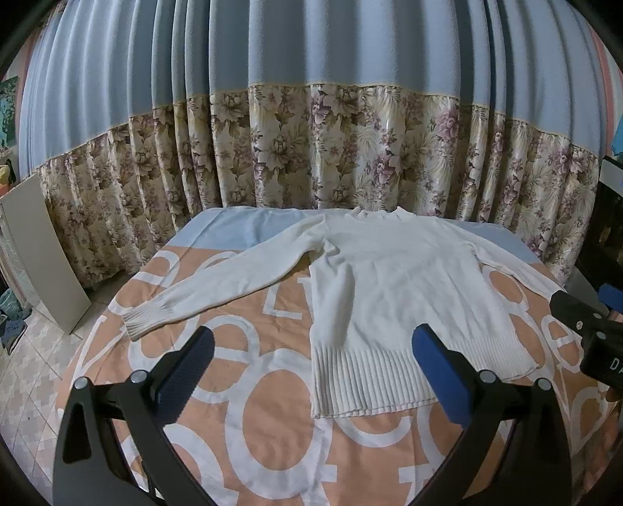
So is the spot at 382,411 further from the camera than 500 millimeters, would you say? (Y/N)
N.
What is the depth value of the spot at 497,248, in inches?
19.6 inches.
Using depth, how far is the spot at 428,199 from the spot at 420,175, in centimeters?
9.7 centimeters.
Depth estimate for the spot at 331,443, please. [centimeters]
19.4 centimeters.
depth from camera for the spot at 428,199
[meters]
0.790 meters.
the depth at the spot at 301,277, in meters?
0.439 meters.
